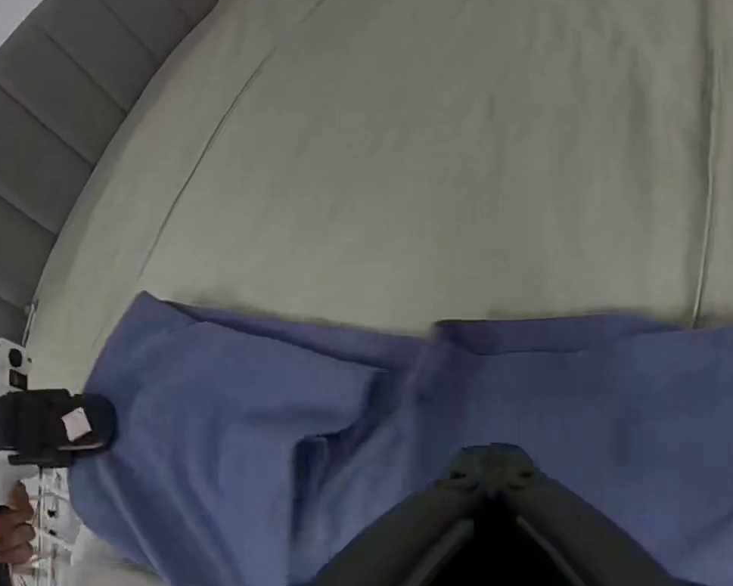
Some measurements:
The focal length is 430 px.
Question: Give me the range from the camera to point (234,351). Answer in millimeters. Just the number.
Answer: 263

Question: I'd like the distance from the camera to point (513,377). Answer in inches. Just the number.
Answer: 6.7

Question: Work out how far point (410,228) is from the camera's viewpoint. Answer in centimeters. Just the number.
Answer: 24.8

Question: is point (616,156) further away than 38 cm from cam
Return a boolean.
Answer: false

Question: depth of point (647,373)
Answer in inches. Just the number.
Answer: 5.5

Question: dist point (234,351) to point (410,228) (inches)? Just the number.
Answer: 5.2

